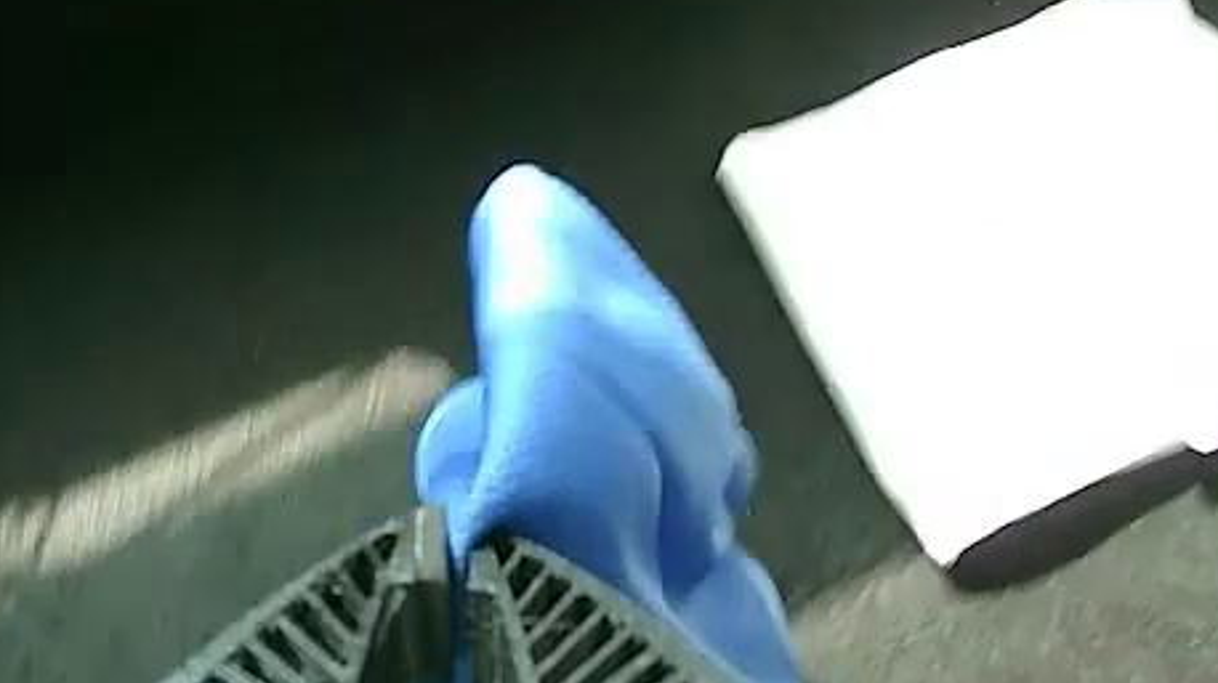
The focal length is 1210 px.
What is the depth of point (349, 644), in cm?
11.2
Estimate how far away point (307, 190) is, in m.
0.41
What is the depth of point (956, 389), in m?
0.39
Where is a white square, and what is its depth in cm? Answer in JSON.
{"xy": [1043, 259], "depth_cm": 41.2}
